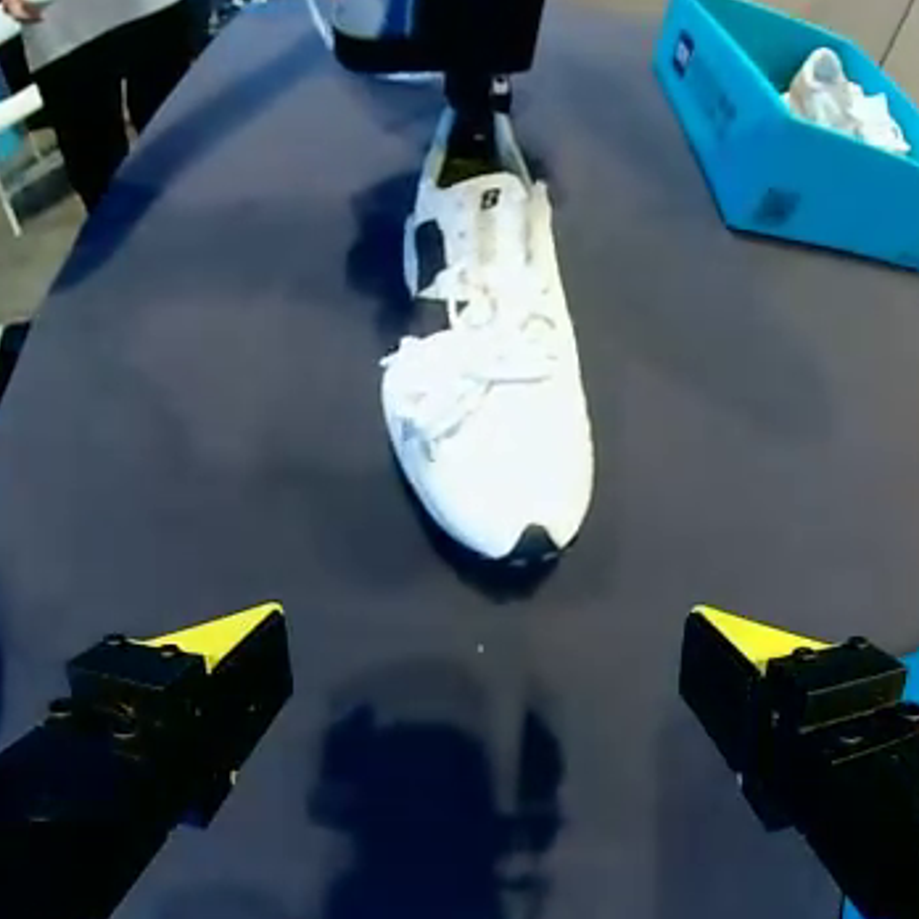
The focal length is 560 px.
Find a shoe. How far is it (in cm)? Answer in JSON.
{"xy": [484, 400], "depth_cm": 28.3}
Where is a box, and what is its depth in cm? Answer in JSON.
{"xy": [796, 180], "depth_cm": 42.4}
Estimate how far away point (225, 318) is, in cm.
38.6
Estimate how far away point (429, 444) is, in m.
0.282
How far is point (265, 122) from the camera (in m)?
0.512
